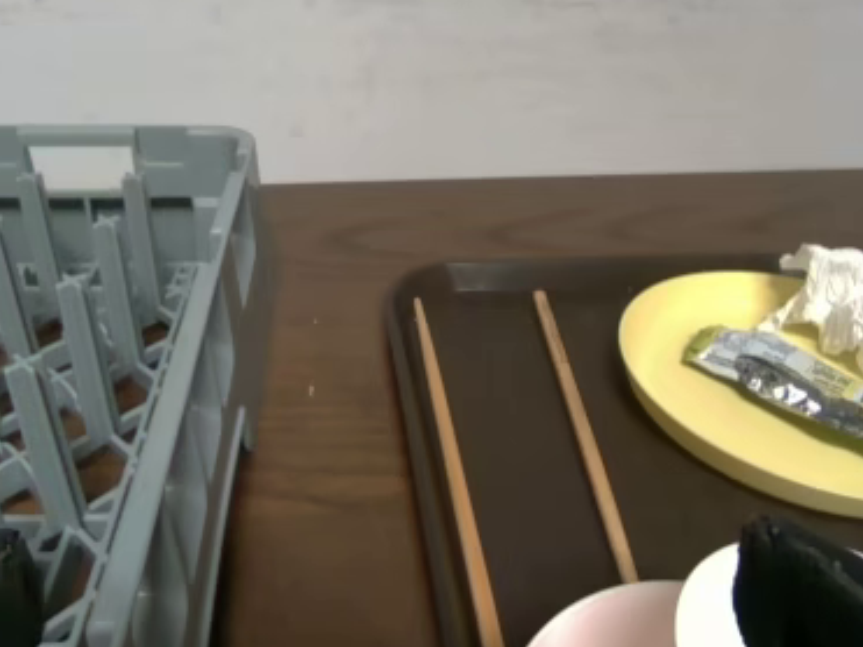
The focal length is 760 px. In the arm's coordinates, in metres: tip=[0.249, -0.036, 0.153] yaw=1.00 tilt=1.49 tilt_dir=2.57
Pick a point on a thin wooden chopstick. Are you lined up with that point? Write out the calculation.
Thin wooden chopstick: at (487, 613)
Going straight down, the gripper lands: below the picture
Error right in the picture ≈ 0.047 m
Error up in the picture ≈ 0.110 m
Picture right, in the arm's axes = (cos(yaw), sin(yaw)) = (cos(1.00), sin(1.00)) = (0.540, 0.841)
Picture up, in the arm's axes = (-sin(yaw), cos(yaw)) = (-0.841, 0.540)
Move = error right · picture right + error up · picture up = 0.047 · (0.540, 0.841) + 0.110 · (-0.841, 0.540) = (-0.067, 0.099) m
Target = tip + move = (0.249, -0.036) + (-0.067, 0.099) = (0.182, 0.063) m
Length of the move = √((-0.067)² + 0.099²) = 0.120 m
Lined up (within 0.02 m)? 0.120 ≥ 0.02, so no
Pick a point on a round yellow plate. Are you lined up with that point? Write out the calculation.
Round yellow plate: at (780, 454)
Going straight down, the gripper lands: below the picture
Error right in the picture ≈ 0.193 m
Error up in the picture ≈ 0.196 m
Picture right, in the arm's axes = (cos(yaw), sin(yaw)) = (cos(1.00), sin(1.00)) = (0.540, 0.841)
Picture up, in the arm's axes = (-sin(yaw), cos(yaw)) = (-0.841, 0.540)
Move = error right · picture right + error up · picture up = 0.193 · (0.540, 0.841) + 0.196 · (-0.841, 0.540) = (-0.061, 0.268) m
Target = tip + move = (0.249, -0.036) + (-0.061, 0.268) = (0.188, 0.232) m
Length of the move = √((-0.061)² + 0.268²) = 0.275 m
Lined up (within 0.02 m)? 0.275 ≥ 0.02, so no
